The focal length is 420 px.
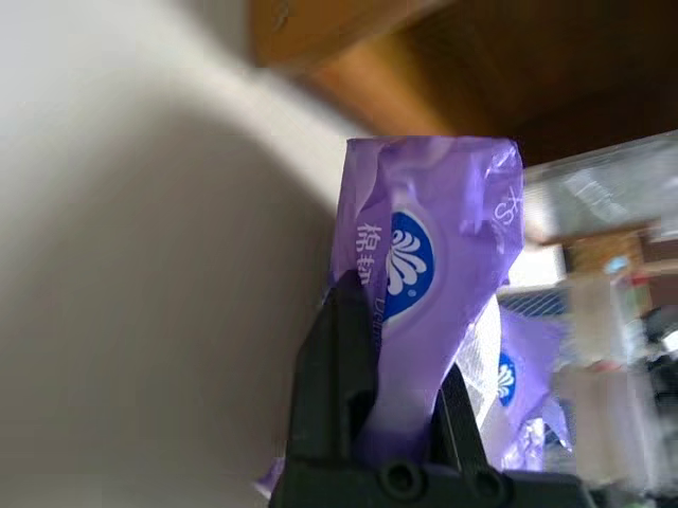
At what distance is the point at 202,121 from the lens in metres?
0.126

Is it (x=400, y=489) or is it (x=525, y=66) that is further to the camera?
(x=525, y=66)

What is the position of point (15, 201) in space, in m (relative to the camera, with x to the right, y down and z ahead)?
(-0.068, -0.011, 0.087)

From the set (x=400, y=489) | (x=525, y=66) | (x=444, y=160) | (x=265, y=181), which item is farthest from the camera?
(x=525, y=66)

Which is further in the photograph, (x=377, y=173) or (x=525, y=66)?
(x=525, y=66)

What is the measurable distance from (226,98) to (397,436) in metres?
0.113

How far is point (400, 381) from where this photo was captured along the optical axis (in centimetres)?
7.0

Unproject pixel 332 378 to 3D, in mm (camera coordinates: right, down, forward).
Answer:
(-1, 20, 67)

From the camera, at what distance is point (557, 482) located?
0.061m

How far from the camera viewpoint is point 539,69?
0.248 m

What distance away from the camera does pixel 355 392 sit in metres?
0.065

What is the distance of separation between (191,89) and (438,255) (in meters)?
0.094

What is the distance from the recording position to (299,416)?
6.6cm

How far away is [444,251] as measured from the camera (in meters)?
0.073

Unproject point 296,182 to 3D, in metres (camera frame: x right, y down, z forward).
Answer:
(-0.015, -0.027, 0.153)

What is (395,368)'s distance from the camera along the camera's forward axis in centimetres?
7.0

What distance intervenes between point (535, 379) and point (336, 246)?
0.095 m

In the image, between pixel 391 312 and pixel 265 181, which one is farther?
pixel 265 181

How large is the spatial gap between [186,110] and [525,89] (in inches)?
8.80

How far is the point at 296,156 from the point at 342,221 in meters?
0.058

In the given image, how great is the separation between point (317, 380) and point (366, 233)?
0.111 feet

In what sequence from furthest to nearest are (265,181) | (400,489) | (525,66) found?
(525,66) → (265,181) → (400,489)

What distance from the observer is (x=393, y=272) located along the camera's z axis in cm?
7.4
